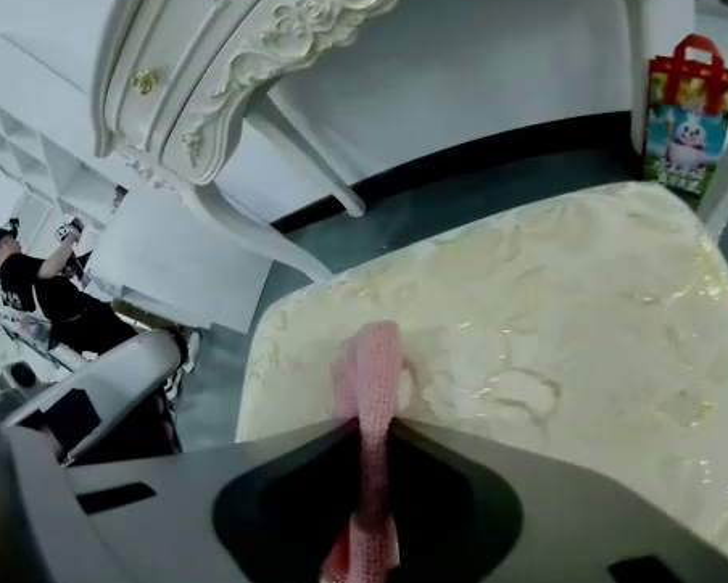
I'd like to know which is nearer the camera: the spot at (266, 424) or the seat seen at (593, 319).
The seat seen at (593, 319).
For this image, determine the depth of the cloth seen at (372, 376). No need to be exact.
100 mm.
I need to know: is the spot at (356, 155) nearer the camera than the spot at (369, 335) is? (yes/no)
No.
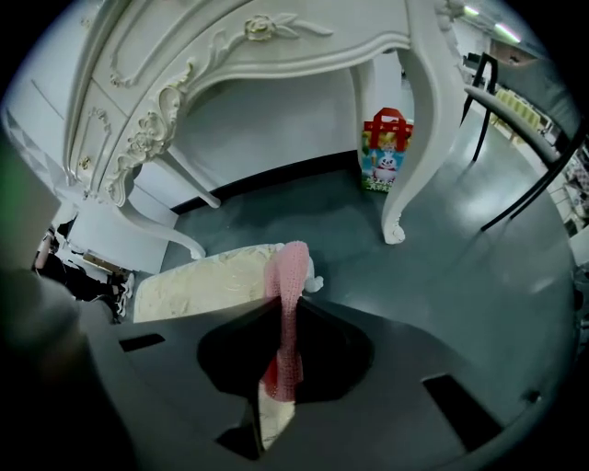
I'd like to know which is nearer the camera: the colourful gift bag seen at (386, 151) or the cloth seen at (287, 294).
The cloth.
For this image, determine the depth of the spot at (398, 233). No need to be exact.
395 mm.
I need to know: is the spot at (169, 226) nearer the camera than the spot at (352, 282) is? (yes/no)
No.
